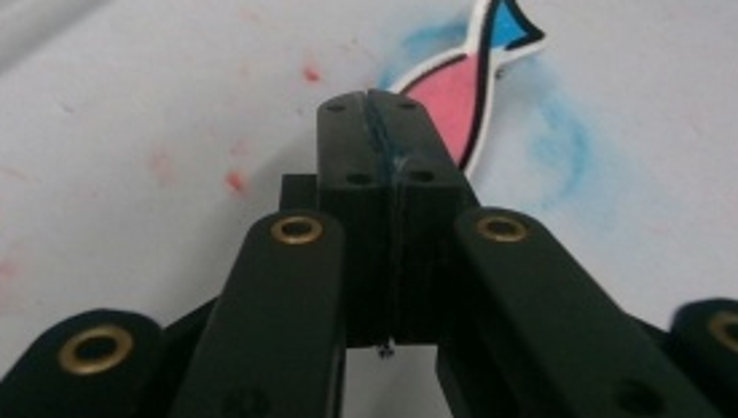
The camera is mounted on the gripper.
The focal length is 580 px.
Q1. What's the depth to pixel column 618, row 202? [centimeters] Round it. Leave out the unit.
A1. 12

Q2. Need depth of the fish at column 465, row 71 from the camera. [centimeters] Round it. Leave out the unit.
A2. 13

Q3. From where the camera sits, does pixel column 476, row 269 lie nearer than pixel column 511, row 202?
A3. Yes.

